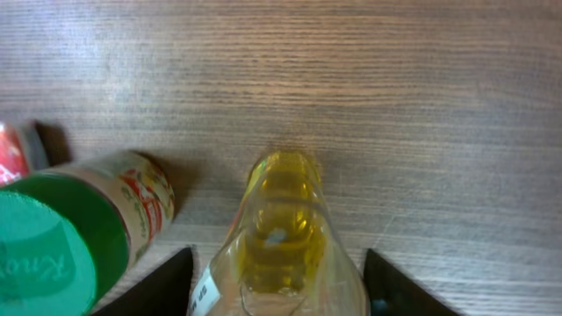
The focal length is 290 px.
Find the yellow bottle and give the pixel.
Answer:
[281,188]

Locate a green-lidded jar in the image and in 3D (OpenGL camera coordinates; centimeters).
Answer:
(53, 255), at (-8.8, -3.9, -11.0)

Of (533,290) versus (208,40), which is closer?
(208,40)

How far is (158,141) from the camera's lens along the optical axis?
185 millimetres

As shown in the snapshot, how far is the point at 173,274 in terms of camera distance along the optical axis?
0.073 meters

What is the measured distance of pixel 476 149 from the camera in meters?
0.179

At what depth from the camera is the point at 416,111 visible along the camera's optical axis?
176mm

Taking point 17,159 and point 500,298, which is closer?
point 17,159

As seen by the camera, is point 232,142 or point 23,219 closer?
point 23,219

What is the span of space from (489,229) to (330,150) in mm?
121

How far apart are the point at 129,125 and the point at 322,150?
126 mm

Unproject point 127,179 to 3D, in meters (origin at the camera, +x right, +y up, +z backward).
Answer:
(-0.080, -0.012, -0.150)

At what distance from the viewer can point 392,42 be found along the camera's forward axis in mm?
168

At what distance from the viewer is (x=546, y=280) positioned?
19.6cm

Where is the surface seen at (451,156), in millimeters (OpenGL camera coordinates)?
(111, 0, -180)

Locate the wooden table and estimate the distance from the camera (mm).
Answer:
[421,88], 173 mm

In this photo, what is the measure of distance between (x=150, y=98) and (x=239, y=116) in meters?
0.057

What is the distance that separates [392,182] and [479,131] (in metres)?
0.062

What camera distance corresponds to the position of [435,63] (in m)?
0.170

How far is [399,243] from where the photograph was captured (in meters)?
0.194
